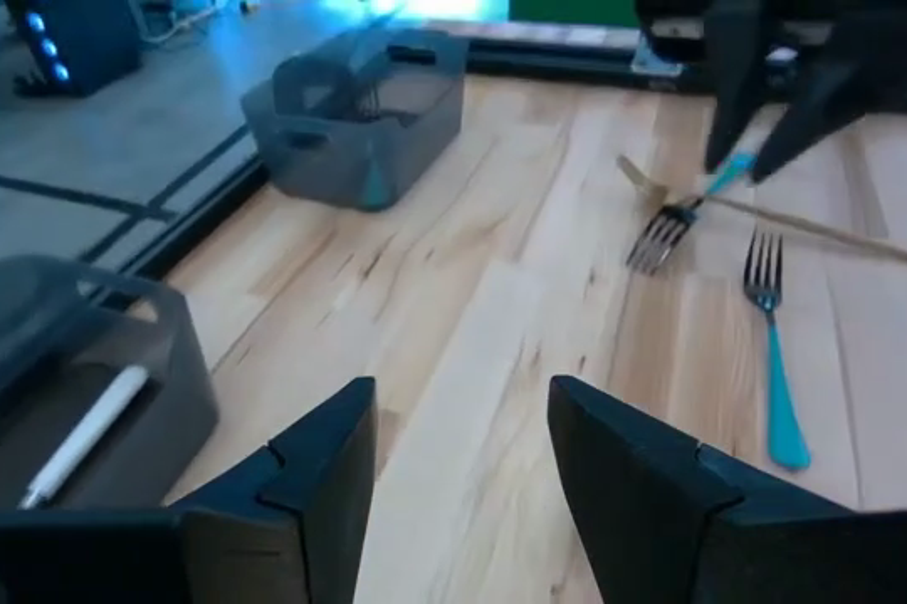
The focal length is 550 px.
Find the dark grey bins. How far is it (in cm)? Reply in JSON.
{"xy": [360, 108], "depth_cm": 57.6}
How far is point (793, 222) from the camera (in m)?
0.398
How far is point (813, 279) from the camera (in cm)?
35.9
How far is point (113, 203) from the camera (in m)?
2.050
